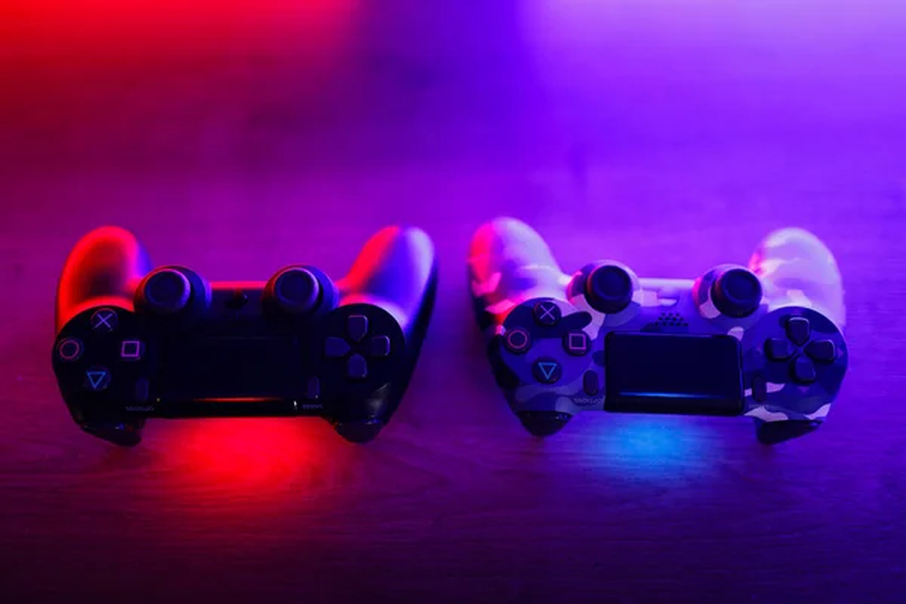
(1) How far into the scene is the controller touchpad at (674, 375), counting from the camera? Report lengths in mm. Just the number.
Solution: 456
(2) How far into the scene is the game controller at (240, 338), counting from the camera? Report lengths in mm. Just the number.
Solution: 456
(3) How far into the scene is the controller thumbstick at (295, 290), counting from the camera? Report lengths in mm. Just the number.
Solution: 455
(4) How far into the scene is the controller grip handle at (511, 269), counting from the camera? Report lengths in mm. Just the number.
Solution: 490
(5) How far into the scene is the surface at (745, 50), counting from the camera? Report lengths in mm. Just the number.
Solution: 586
